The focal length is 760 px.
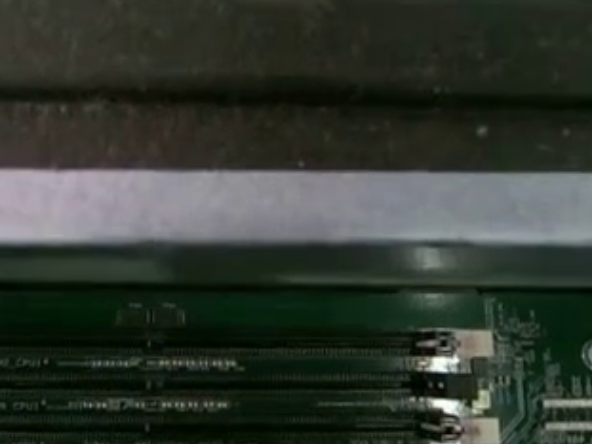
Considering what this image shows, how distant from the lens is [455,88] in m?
0.054

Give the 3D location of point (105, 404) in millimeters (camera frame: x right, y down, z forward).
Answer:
(-48, 46, 188)

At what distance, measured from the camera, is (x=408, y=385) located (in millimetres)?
199

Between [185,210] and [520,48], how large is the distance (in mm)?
26

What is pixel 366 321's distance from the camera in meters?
0.201

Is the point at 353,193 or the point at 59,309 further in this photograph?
the point at 59,309

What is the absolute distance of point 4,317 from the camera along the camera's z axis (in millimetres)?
188

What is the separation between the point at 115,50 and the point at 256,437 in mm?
156

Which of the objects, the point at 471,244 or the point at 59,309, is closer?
the point at 471,244

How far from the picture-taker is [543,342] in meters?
0.211

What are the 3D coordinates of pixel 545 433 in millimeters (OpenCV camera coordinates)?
(64, 55, 206)

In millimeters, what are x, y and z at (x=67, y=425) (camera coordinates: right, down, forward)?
(-57, 51, 185)

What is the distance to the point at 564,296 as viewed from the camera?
21.4 centimetres

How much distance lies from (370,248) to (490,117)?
0.013 metres

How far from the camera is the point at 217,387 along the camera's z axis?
0.192 m

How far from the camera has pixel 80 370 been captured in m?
0.188

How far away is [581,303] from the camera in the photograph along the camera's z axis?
214mm

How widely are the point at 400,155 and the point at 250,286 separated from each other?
144mm

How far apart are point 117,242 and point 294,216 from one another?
12mm
